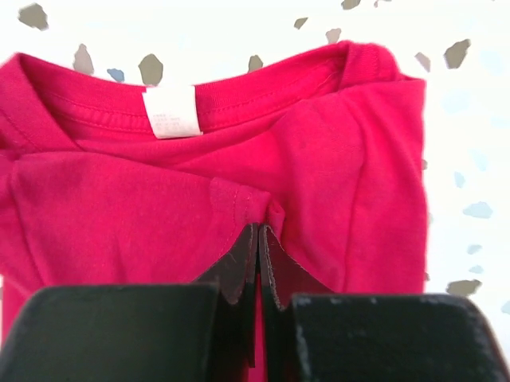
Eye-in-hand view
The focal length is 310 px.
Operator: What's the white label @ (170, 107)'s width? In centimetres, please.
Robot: Maybe 2.5 centimetres.
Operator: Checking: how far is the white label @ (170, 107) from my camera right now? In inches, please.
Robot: Somewhere near 6.3 inches.
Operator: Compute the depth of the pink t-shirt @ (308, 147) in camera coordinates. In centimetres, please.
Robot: Around 15.1 centimetres.
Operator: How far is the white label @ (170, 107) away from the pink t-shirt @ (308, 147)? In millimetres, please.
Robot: I'd say 73 millimetres.
